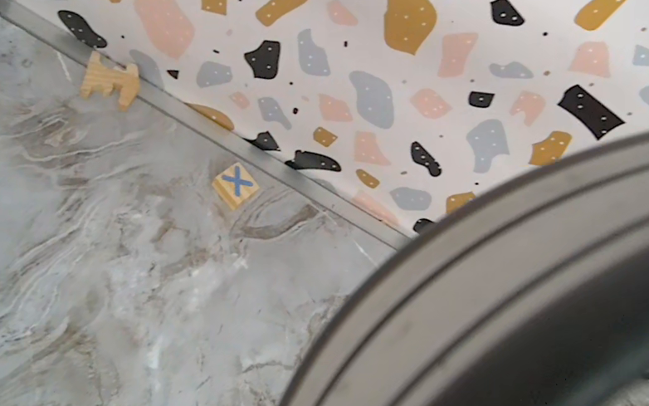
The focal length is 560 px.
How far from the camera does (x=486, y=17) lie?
406mm

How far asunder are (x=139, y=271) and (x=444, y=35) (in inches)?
11.24

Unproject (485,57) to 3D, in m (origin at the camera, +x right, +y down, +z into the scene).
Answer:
(0.120, -0.104, 0.431)

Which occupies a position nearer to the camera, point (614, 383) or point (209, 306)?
point (614, 383)

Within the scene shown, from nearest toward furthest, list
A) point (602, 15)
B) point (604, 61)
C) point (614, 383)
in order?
1. point (614, 383)
2. point (602, 15)
3. point (604, 61)

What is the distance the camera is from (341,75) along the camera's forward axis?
18.54 inches

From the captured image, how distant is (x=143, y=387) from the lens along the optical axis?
1.265ft

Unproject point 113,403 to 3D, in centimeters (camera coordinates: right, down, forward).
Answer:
(-14.2, 12.3, 37.2)

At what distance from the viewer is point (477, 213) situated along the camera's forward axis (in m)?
0.07

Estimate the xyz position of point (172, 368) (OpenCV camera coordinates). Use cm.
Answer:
(-11.0, 10.9, 40.1)

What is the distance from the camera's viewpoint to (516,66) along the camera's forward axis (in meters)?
0.43

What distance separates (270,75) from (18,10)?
0.24m

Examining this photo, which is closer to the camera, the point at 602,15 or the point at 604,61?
the point at 602,15

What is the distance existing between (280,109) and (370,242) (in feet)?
0.48

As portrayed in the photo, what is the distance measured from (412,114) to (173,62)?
222mm

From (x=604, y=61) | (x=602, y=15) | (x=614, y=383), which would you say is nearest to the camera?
(x=614, y=383)

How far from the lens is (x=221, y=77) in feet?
1.64

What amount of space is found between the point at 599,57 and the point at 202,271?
0.33 meters

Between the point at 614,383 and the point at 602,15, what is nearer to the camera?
the point at 614,383

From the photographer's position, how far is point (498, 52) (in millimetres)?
425

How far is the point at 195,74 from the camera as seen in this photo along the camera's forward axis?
1.656 ft

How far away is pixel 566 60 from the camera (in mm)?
419

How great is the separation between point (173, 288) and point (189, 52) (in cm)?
19.6
